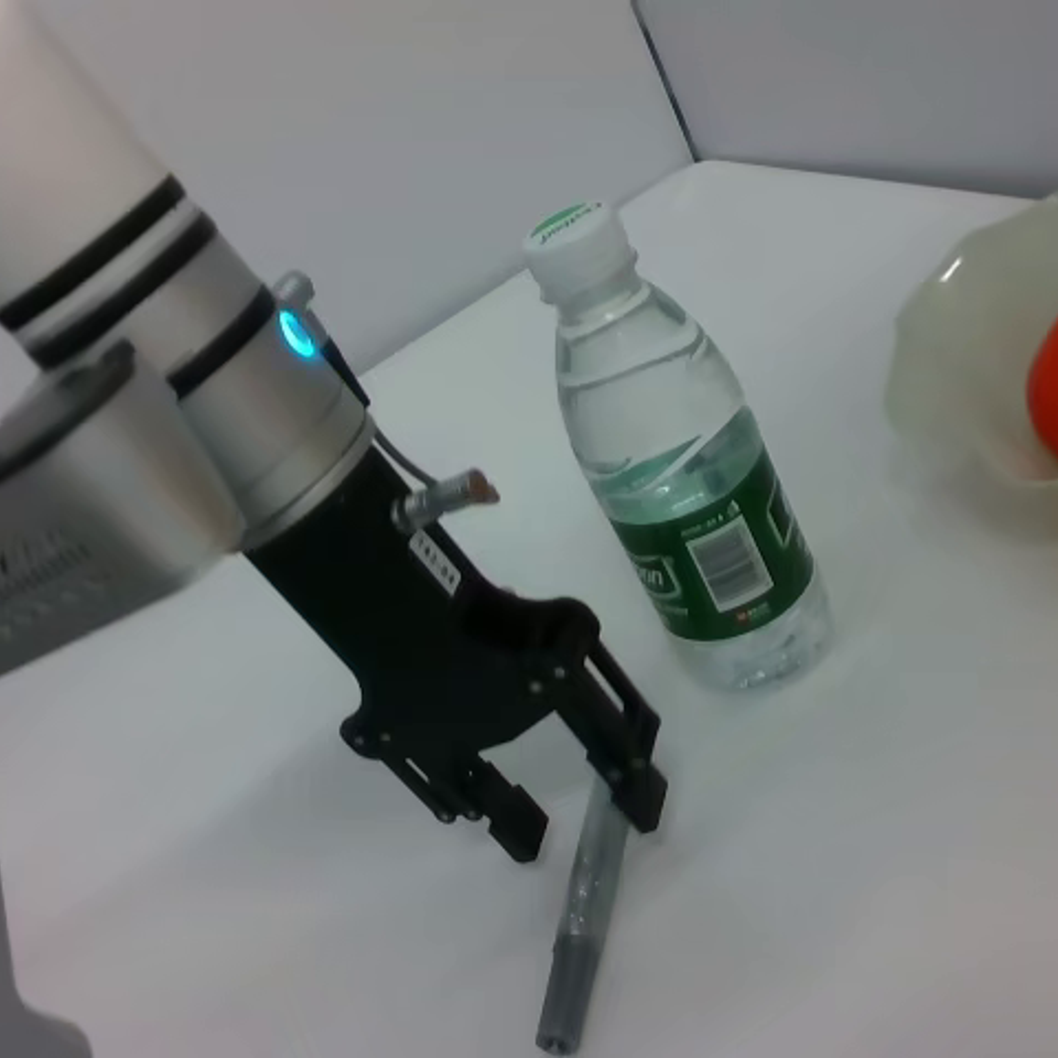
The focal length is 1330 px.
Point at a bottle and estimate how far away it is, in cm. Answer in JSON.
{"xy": [682, 461], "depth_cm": 42.8}
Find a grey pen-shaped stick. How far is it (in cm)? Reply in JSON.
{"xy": [585, 920], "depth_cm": 41.4}
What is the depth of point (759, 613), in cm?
45.8
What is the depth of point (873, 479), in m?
0.557
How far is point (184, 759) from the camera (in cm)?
61.6
